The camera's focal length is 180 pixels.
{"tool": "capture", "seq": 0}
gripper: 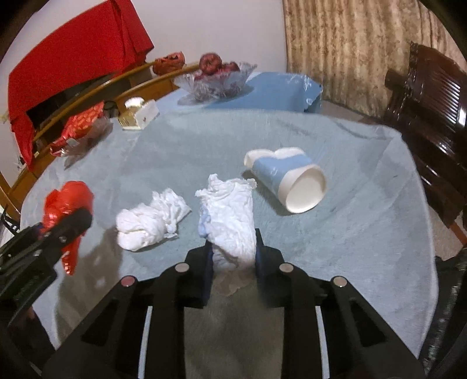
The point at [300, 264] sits 6 in from the camera.
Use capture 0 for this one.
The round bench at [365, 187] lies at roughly 7 in from the camera.
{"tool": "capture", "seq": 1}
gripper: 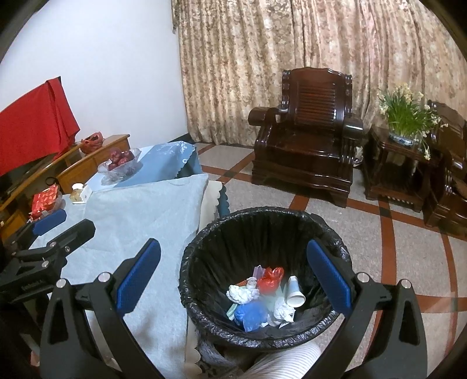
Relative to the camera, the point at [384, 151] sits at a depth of 36 in.
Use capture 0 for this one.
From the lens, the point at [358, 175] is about 8 in away.
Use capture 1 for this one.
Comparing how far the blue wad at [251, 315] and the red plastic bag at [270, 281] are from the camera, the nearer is the blue wad.
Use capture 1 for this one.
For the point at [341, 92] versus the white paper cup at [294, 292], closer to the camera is the white paper cup at [294, 292].
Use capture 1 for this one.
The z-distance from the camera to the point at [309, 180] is 48 in.
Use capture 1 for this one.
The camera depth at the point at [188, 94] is 91 in.
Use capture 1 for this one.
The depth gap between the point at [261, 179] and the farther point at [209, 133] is 40 in.
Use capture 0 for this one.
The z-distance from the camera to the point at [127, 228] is 6 in.
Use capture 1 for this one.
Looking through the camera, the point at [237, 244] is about 18 in away.
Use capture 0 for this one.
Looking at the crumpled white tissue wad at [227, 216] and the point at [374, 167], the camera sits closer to the crumpled white tissue wad at [227, 216].
